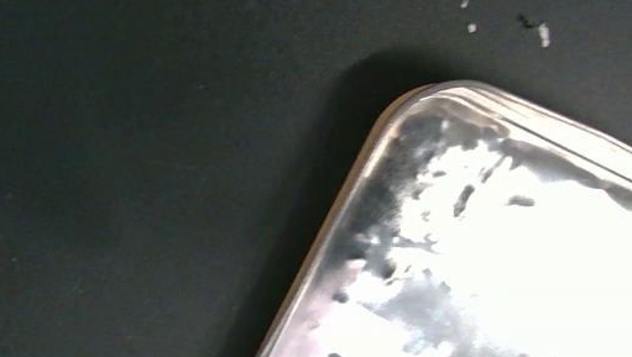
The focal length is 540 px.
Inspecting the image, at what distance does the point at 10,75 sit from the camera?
13.1 centimetres

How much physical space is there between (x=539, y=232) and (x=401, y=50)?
0.209ft

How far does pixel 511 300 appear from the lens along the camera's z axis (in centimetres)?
15.6

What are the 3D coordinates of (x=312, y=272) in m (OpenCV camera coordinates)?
(-0.001, 0.025, 0.147)

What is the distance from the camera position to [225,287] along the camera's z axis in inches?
6.00

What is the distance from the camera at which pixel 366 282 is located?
5.91 inches

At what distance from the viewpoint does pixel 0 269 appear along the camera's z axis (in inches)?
5.69

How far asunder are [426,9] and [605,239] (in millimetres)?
82

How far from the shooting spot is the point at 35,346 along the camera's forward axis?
15.2 centimetres

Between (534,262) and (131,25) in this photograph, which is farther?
(534,262)

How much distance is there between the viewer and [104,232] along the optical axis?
14.5 cm

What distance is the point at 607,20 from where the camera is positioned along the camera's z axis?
143 mm

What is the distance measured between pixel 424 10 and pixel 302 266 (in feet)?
0.251

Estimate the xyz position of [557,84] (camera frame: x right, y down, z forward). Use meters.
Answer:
(0.066, -0.026, 0.146)

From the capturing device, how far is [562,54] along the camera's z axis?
144mm

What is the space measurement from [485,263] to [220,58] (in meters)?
0.091

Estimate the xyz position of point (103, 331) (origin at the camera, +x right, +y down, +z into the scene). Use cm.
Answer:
(-6.0, 4.3, 15.2)

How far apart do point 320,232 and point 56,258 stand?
0.237 feet

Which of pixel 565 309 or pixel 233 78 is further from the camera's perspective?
pixel 565 309

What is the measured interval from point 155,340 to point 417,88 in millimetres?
101

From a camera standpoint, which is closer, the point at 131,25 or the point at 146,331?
the point at 131,25
